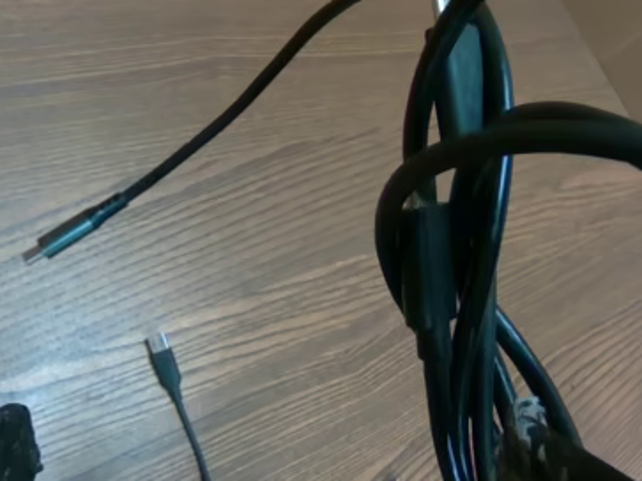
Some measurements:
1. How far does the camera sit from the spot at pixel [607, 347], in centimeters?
about 66.8 cm
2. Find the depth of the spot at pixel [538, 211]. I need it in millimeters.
about 698 mm
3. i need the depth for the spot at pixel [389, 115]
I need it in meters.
about 0.628 m
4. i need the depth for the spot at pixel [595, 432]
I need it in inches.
about 23.9 in
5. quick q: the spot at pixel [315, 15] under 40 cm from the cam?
no
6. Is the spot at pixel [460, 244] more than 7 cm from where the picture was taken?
yes
